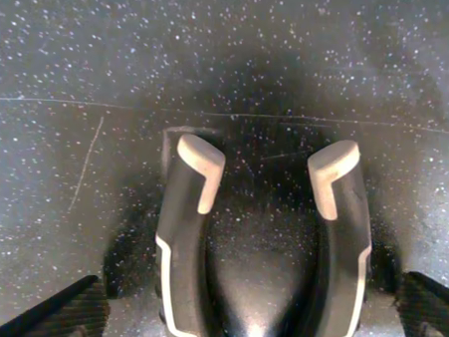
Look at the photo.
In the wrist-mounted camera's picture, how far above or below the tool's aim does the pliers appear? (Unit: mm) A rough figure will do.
About 2 millimetres down.
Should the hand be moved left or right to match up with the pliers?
I'm going with right.
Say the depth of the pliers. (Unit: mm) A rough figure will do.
Depth: 87 millimetres.
